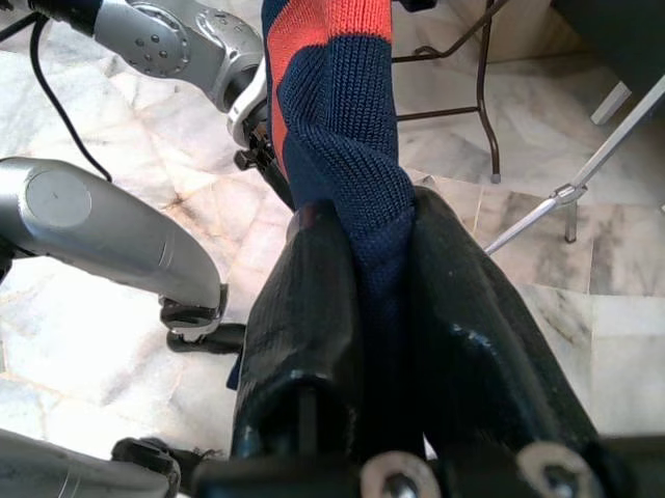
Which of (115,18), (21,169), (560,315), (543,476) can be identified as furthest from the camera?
(560,315)

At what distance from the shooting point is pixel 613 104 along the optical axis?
1334 millimetres

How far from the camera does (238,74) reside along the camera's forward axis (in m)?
0.314

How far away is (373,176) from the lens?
0.072m

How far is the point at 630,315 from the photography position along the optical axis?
1.075m

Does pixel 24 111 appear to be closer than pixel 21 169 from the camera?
No

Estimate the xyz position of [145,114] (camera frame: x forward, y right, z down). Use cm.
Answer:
(126.8, -57.1, -39.6)

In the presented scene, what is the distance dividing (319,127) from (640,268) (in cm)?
136.7

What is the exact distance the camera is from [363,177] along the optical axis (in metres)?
0.071

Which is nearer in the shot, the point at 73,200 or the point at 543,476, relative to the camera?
the point at 543,476

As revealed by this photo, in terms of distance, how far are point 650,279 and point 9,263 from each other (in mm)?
1383

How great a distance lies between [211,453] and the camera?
2.788 ft

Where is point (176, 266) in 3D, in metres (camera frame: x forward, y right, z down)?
(0.492, -0.185, 0.025)

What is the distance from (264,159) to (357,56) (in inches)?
9.58

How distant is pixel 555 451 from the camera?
62 millimetres

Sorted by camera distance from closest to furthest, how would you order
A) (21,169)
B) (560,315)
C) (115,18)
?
(115,18), (21,169), (560,315)

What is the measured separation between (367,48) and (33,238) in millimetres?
384

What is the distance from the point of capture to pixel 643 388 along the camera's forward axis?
0.988 metres

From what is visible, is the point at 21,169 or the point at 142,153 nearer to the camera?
the point at 21,169

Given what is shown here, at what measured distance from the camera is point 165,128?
1249 mm

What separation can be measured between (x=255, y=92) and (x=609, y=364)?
1.092m

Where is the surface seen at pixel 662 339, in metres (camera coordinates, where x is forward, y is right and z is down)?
(1.051, 0.830, 0.241)

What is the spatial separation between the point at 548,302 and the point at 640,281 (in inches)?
11.32
